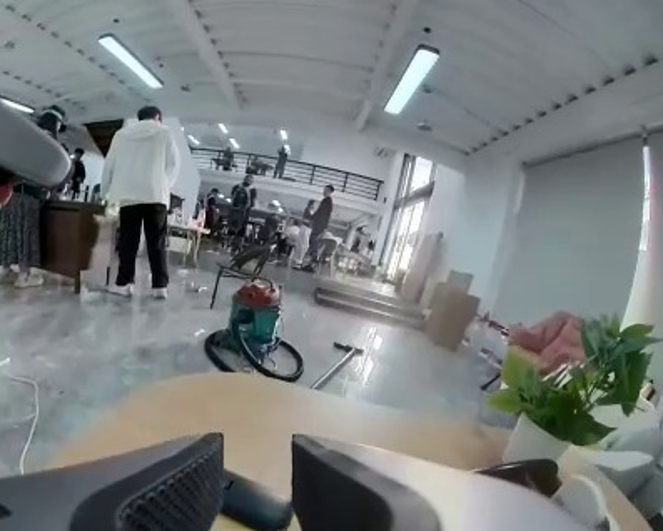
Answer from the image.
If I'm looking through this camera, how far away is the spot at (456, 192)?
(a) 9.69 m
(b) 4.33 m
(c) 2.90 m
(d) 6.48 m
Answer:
(b) 4.33 m
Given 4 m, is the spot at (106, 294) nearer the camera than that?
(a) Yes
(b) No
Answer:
(a) Yes
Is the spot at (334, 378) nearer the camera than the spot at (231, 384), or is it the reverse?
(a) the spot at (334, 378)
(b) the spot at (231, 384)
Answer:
(b) the spot at (231, 384)
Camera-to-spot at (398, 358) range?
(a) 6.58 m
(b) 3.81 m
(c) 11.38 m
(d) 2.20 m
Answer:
(d) 2.20 m
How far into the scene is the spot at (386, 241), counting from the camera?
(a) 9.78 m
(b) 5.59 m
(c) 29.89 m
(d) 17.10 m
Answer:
(b) 5.59 m
